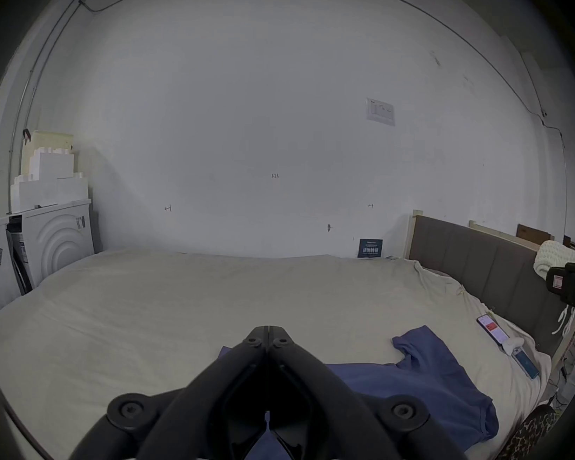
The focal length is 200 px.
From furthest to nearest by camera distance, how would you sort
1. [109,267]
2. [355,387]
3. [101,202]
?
[101,202]
[109,267]
[355,387]

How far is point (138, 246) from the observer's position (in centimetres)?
107.9

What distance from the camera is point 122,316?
16.35 inches

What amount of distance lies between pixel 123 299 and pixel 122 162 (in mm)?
993

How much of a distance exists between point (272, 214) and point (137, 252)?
0.840 meters

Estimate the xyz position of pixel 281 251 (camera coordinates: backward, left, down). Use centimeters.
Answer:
(-119.2, 3.5, 12.7)

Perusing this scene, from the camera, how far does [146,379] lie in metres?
0.257

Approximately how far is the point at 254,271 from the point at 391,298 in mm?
605

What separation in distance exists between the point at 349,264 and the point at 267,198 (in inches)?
23.22

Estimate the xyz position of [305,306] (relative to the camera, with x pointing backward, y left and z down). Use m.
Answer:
(-0.630, -0.063, 0.255)

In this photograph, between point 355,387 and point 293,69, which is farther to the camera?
point 293,69

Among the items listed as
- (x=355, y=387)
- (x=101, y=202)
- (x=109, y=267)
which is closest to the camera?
(x=355, y=387)

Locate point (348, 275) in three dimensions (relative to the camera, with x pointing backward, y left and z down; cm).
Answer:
(-90.6, -29.5, 21.5)

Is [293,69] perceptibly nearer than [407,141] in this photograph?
Yes

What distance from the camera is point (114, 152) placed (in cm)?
93.6

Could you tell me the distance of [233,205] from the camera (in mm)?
1112

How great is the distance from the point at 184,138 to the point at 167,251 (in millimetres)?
713

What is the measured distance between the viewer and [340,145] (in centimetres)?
111.5

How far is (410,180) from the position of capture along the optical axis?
1.201 m

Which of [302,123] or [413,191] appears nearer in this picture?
[302,123]

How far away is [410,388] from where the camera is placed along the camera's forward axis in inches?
10.88

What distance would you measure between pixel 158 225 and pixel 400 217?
62.93 inches

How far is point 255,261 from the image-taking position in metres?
1.030
